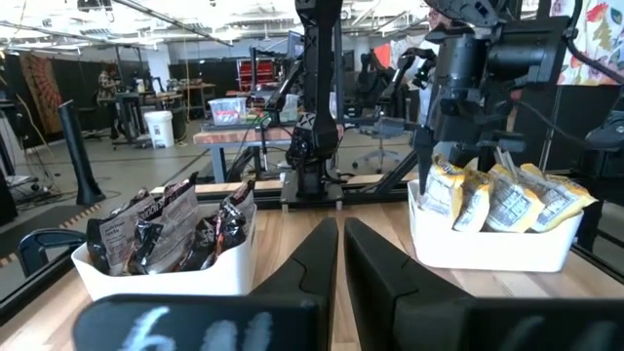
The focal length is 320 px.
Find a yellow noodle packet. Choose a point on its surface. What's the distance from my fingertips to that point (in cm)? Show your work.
Where the fingertips would meet: pixel (343, 233), depth ≈ 11.0 cm
Yellow noodle packet: pixel (441, 199), depth ≈ 39.9 cm
Forward = object depth - fingertip depth = 39.9 - 11.0 = 28.9 cm
Right of the fingertips ≈ 15.1 cm
Down from the fingertips ≈ 0.8 cm
Straight-line distance = sqrt(forward^2 + right^2 + down^2) = sqrt(28.9^2 + 15.1^2 + 0.8^2) = 32.6 cm
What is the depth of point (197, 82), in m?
4.811
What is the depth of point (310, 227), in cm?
56.1
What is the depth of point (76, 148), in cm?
314.4
